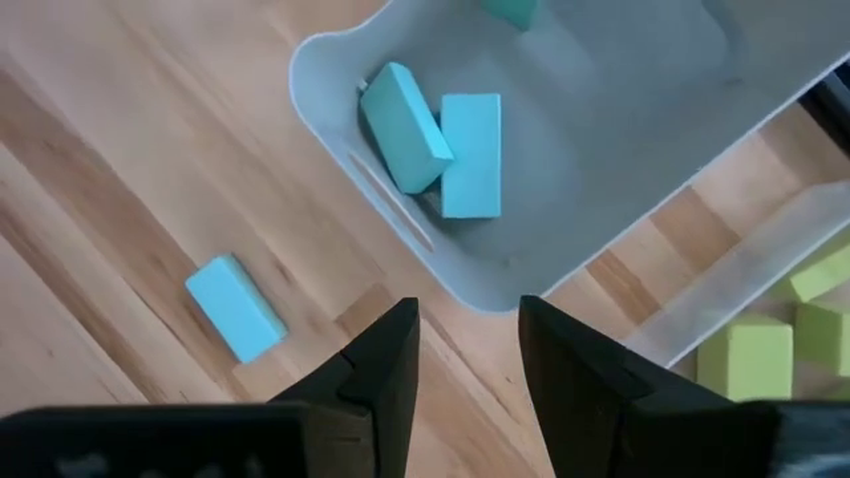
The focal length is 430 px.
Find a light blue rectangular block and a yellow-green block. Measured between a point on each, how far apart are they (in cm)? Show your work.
Light blue rectangular block: at (470, 114), depth: about 21.1 cm
Yellow-green block: at (745, 357), depth: about 20.8 cm
Difference across the image: about 18.0 cm
Depth difference = 21.1 - 20.8 = 0.3 cm
Straight-line distance = sqrt(difference across the image^2 + depth difference^2) = sqrt(18.0^2 + 0.3^2) = 18.0 cm
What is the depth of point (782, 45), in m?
0.196
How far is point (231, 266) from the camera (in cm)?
25.4
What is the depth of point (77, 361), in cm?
27.9
